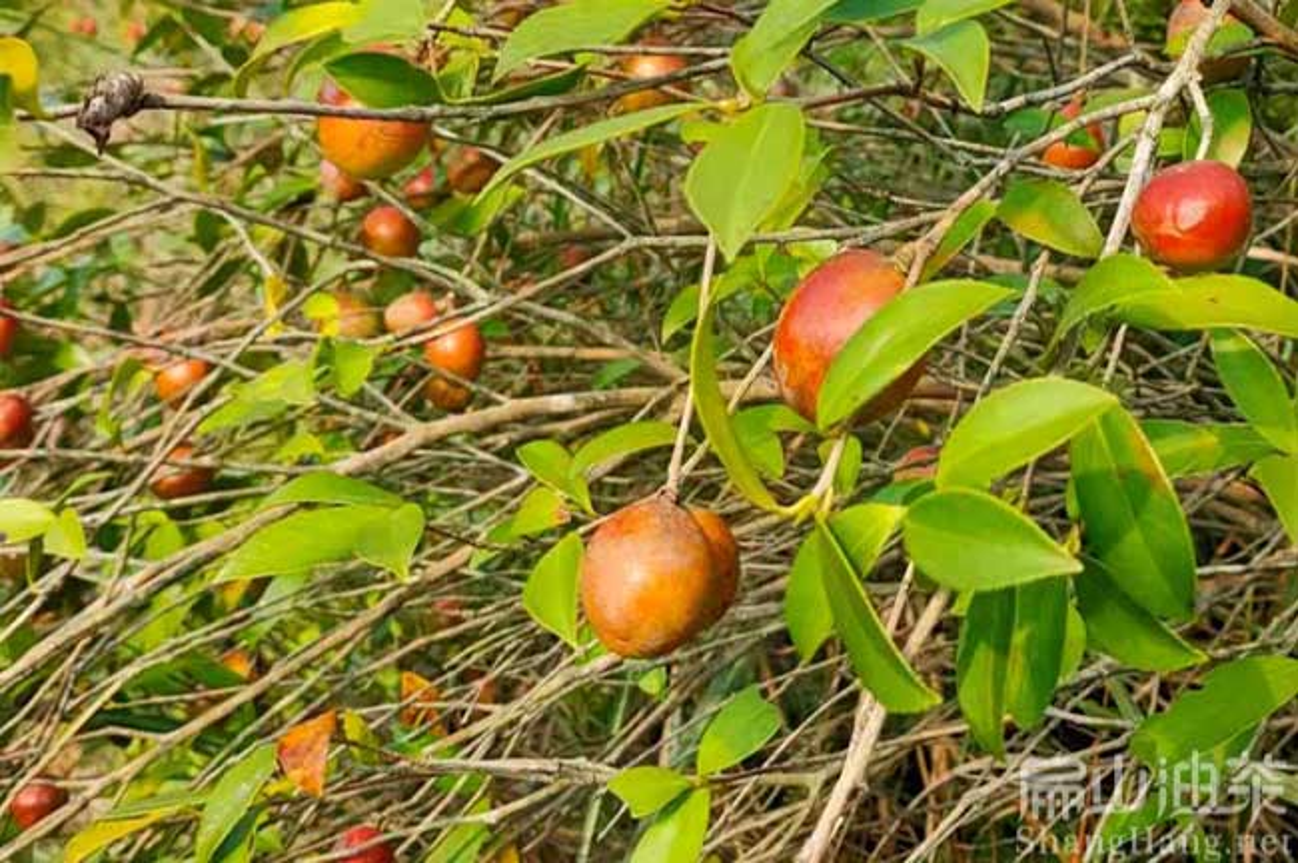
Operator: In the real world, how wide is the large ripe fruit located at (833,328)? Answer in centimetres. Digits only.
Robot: 4.1
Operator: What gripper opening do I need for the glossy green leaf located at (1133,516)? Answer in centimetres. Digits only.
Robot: 2.3
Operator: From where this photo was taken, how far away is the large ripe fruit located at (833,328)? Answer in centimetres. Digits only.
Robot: 57.1
